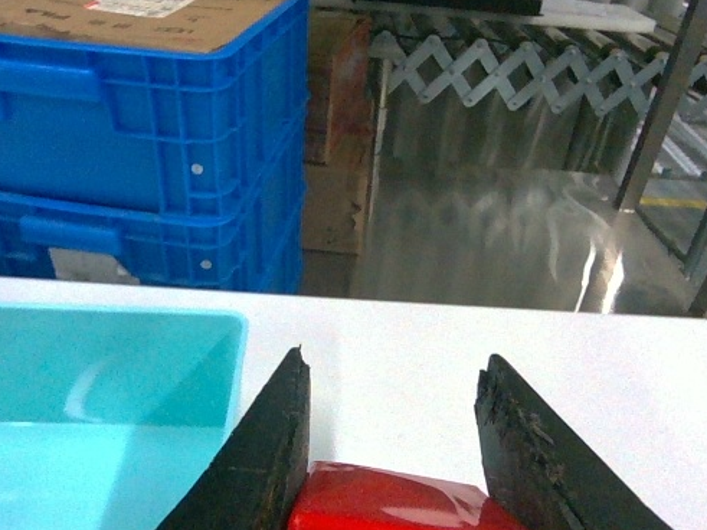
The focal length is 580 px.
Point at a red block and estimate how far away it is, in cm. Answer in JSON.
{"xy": [411, 523], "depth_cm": 7.2}
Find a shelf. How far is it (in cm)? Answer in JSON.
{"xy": [699, 39], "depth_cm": 107.2}
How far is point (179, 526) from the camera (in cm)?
6.3
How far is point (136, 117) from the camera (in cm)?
51.3
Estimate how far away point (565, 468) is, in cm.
7.2
